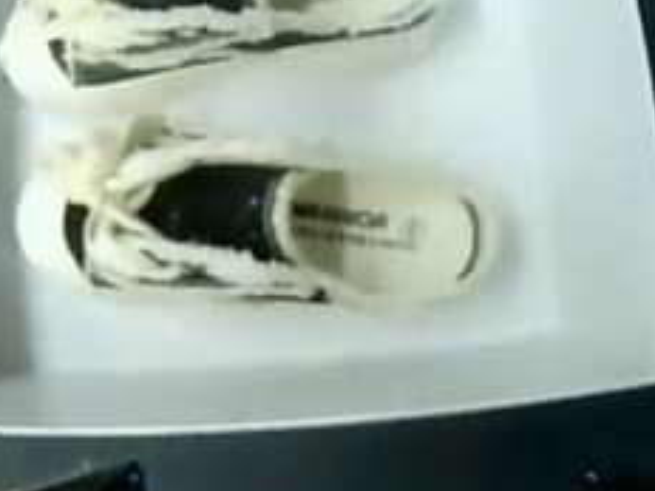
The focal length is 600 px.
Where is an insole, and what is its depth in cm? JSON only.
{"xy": [389, 234], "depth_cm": 31.0}
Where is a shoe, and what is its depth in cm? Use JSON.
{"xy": [163, 214], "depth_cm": 28.2}
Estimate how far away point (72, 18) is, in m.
0.258
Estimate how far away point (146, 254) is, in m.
0.259
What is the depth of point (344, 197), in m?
0.314
